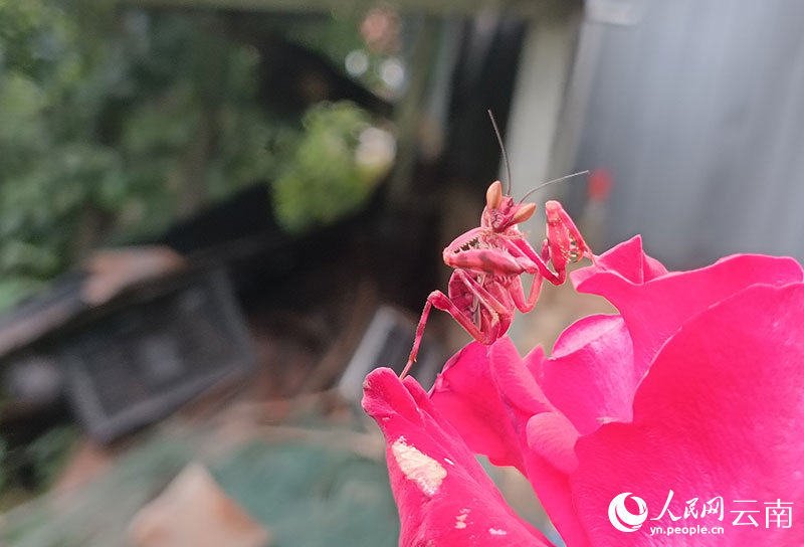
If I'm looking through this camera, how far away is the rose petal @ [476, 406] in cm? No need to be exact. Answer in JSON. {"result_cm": 10}
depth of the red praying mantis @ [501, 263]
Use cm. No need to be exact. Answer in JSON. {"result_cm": 12}
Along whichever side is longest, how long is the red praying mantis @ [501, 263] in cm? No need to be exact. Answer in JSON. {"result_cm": 4}
